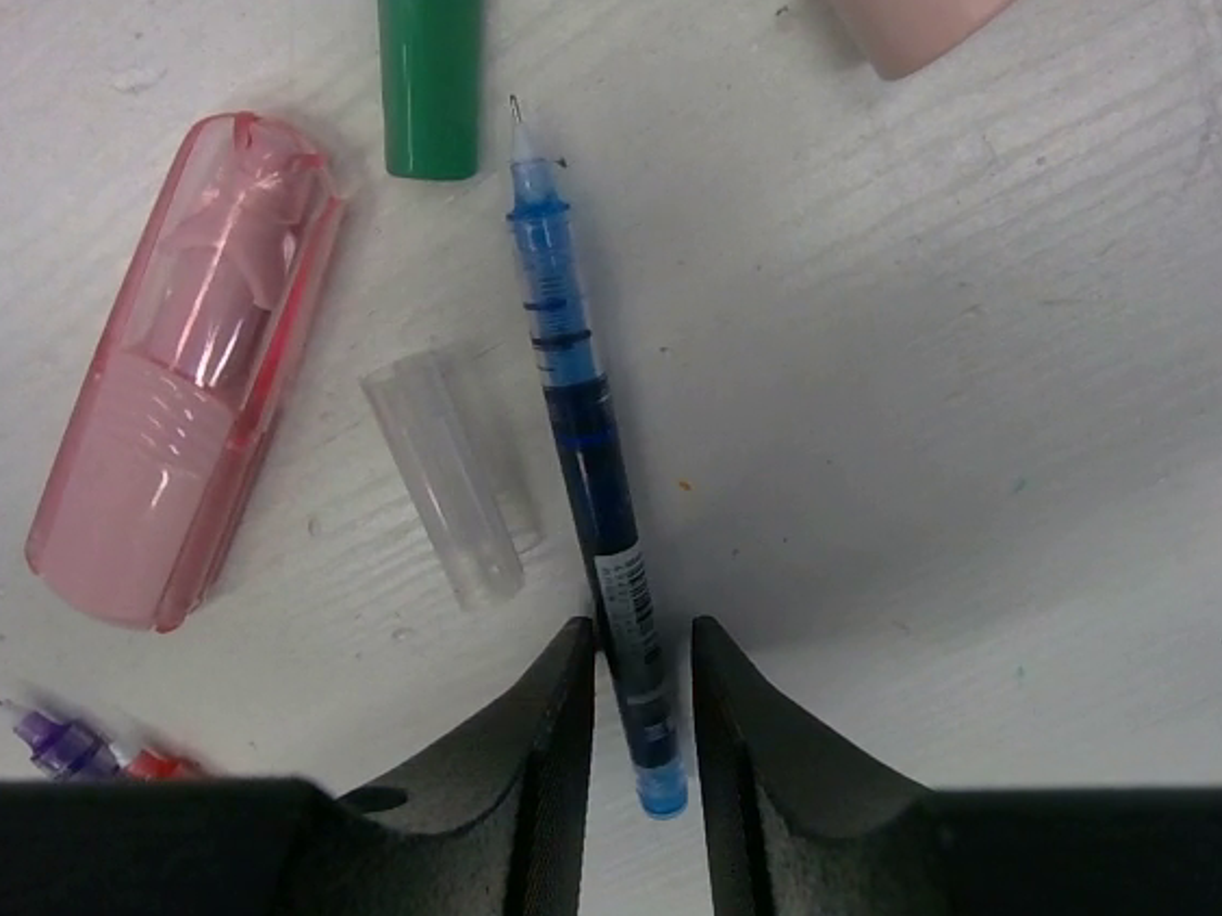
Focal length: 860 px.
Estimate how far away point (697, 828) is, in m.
0.17
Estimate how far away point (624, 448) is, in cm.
13.6
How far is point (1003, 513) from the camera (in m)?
0.14
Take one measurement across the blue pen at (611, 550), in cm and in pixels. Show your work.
Physical span ~ 12.4 cm
Endpoints: (512, 99), (670, 817)
Apparent span = sqrt((670 - 512)**2 + (817 - 99)**2) = 735 px
